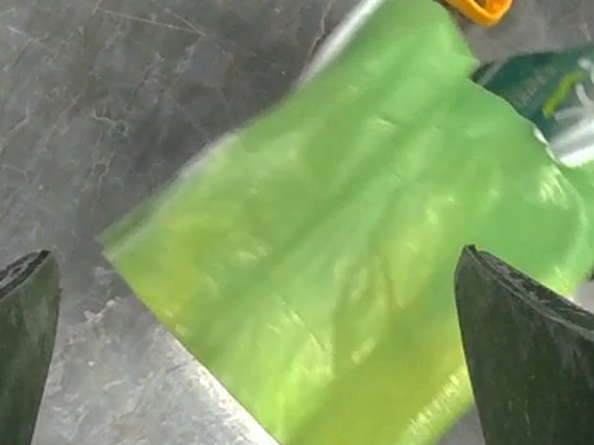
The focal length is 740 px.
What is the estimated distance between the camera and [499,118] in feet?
0.75

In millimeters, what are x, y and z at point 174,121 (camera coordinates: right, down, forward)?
(-70, -58, 415)

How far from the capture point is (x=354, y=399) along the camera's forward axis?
0.21 metres

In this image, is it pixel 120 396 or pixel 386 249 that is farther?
pixel 120 396

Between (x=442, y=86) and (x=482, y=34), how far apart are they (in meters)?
0.24

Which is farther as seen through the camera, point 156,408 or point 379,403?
point 156,408

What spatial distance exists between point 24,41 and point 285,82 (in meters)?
0.15

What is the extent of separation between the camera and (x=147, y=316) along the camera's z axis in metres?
0.42

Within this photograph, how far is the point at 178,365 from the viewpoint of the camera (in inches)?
16.68

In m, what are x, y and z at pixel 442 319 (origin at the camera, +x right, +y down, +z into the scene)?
(0.042, 0.028, 0.220)

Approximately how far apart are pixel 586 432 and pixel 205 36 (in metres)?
0.36

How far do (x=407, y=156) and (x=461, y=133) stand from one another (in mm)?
20

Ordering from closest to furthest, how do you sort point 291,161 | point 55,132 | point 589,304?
point 291,161, point 55,132, point 589,304

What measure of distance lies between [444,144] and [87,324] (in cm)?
26.2

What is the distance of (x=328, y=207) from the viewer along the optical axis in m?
0.21

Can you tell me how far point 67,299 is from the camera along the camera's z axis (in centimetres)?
41.0

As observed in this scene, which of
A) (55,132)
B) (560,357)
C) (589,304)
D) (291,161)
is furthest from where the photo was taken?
(589,304)

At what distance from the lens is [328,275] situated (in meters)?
0.21

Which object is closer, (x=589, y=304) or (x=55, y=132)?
(x=55, y=132)

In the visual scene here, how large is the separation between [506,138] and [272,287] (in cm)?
8.6

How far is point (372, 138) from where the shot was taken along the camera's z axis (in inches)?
8.44

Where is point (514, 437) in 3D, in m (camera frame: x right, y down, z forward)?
(0.034, 0.034, 0.120)

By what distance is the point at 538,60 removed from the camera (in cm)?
32.6
